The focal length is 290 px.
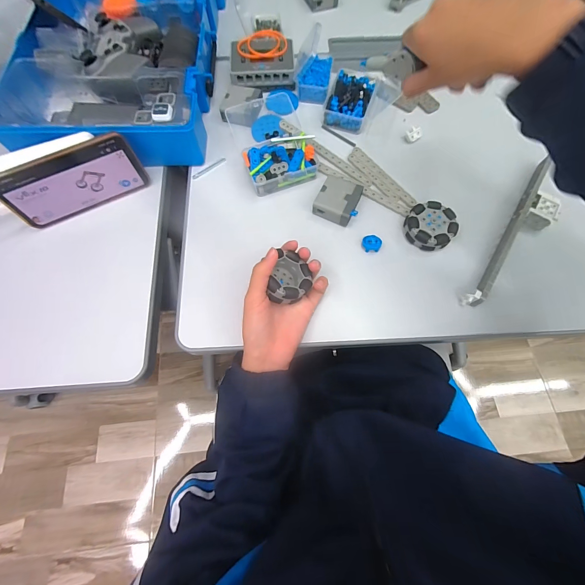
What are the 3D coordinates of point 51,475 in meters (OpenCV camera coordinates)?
(-0.684, 0.518, 0.834)

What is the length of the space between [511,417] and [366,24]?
105.3 centimetres

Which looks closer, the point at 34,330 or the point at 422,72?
the point at 422,72

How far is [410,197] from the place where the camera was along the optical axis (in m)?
0.404

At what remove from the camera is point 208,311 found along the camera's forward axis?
0.370 m

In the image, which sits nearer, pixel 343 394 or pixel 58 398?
pixel 343 394

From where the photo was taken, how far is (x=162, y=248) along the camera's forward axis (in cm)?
39.9

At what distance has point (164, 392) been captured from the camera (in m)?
0.919

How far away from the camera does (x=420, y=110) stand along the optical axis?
0.457 m

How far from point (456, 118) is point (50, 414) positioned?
126.3cm

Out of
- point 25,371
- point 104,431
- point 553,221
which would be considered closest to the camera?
point 553,221

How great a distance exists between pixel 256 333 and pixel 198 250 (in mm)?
158

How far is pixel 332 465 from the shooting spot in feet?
1.005

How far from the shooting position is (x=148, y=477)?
84.5cm

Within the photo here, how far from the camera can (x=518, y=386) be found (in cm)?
93.9

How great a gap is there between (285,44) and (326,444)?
1.880ft

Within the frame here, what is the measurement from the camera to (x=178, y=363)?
95.3cm

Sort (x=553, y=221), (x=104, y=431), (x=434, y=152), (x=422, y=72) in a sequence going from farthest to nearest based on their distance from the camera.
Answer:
(x=104, y=431) → (x=434, y=152) → (x=553, y=221) → (x=422, y=72)

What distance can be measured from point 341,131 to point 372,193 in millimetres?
117

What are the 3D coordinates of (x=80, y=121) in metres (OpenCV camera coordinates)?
(-0.285, -0.230, 0.395)

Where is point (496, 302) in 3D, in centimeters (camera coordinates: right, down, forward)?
(26.9, 1.4, 38.6)

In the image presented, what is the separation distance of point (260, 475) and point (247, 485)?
17 millimetres

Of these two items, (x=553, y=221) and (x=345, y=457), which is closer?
(x=345, y=457)
